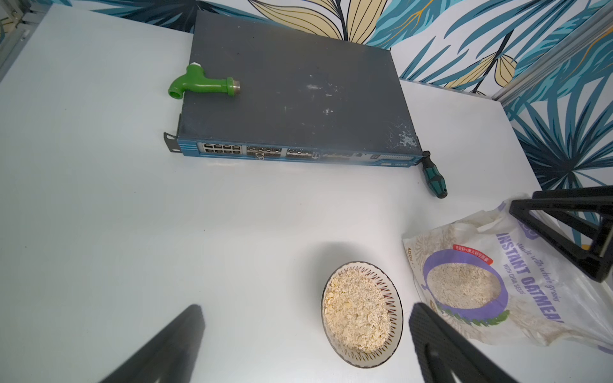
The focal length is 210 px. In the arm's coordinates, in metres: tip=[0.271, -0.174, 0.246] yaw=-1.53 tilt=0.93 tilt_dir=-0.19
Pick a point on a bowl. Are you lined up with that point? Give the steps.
Bowl: pixel (360, 359)
Spot straight below the gripper: (257, 300)
Offset right in the picture ≈ 0.127 m
Offset up in the picture ≈ -0.063 m
Picture right, in the arm's axes = (cos(yaw), sin(yaw)) = (cos(-1.53), sin(-1.53)) = (0.041, -0.999)
Picture up, in the arm's axes = (-sin(yaw), cos(yaw)) = (0.999, 0.041)
Move = offset right × picture right + offset up × picture up = 0.127 × (0.041, -0.999) + (-0.063) × (0.999, 0.041) = (-0.058, -0.129) m
Target = tip + move = (0.271, -0.174) + (-0.058, -0.129) = (0.213, -0.303) m
Length of the move = √((-0.058)² + (-0.129)²) = 0.141 m
Lined up (within 0.02 m)? 0.141 ≥ 0.02, so no
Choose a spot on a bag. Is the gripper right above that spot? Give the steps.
Bag: pixel (503, 288)
Spot straight below the gripper: (257, 300)
Offset right in the picture ≈ 0.277 m
Offset up in the picture ≈ 0.012 m
Picture right, in the arm's axes = (cos(yaw), sin(yaw)) = (cos(-1.53), sin(-1.53)) = (0.041, -0.999)
Picture up, in the arm's axes = (-sin(yaw), cos(yaw)) = (0.999, 0.041)
Move = offset right × picture right + offset up × picture up = 0.277 × (0.041, -0.999) + 0.012 × (0.999, 0.041) = (0.023, -0.276) m
Target = tip + move = (0.271, -0.174) + (0.023, -0.276) = (0.294, -0.450) m
Length of the move = √(0.023² + (-0.276)²) = 0.277 m
Lined up (within 0.02 m)? 0.277 ≥ 0.02, so no
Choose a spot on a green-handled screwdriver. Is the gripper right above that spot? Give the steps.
Green-handled screwdriver: pixel (435, 180)
Spot straight below the gripper: (257, 300)
Offset right in the picture ≈ 0.337 m
Offset up in the picture ≈ 0.204 m
Picture right, in the arm's axes = (cos(yaw), sin(yaw)) = (cos(-1.53), sin(-1.53)) = (0.041, -0.999)
Picture up, in the arm's axes = (-sin(yaw), cos(yaw)) = (0.999, 0.041)
Move = offset right × picture right + offset up × picture up = 0.337 × (0.041, -0.999) + 0.204 × (0.999, 0.041) = (0.218, -0.328) m
Target = tip + move = (0.271, -0.174) + (0.218, -0.328) = (0.489, -0.502) m
Length of the move = √(0.218² + (-0.328)²) = 0.394 m
Lined up (within 0.02 m)? 0.394 ≥ 0.02, so no
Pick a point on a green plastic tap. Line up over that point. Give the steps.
Green plastic tap: pixel (192, 81)
Spot straight below the gripper: (257, 300)
Offset right in the picture ≈ -0.129 m
Offset up in the picture ≈ 0.291 m
Picture right, in the arm's axes = (cos(yaw), sin(yaw)) = (cos(-1.53), sin(-1.53)) = (0.041, -0.999)
Picture up, in the arm's axes = (-sin(yaw), cos(yaw)) = (0.999, 0.041)
Move = offset right × picture right + offset up × picture up = -0.129 × (0.041, -0.999) + 0.291 × (0.999, 0.041) = (0.285, 0.141) m
Target = tip + move = (0.271, -0.174) + (0.285, 0.141) = (0.556, -0.033) m
Length of the move = √(0.285² + 0.141²) = 0.318 m
Lined up to begin with (within 0.02 m)? 0.318 ≥ 0.02, so no
